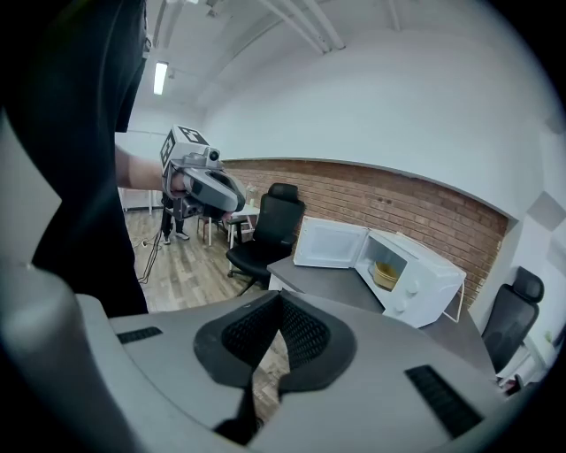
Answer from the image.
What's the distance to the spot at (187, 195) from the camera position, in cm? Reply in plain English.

The distance between the lens and the spot at (187, 195) is 20.8 cm.

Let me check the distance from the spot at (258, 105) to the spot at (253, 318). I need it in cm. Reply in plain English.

Straight-line distance, the spot at (258, 105) to the spot at (253, 318): 228.4 cm.

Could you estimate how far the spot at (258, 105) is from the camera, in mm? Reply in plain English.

The z-distance from the camera to the spot at (258, 105) is 1504 mm.

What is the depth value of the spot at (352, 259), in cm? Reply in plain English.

From the lens, the spot at (352, 259) is about 68.4 cm away.

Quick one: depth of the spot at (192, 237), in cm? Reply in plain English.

In camera coordinates, the spot at (192, 237) has a depth of 209.6 cm.

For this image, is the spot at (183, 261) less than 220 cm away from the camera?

yes

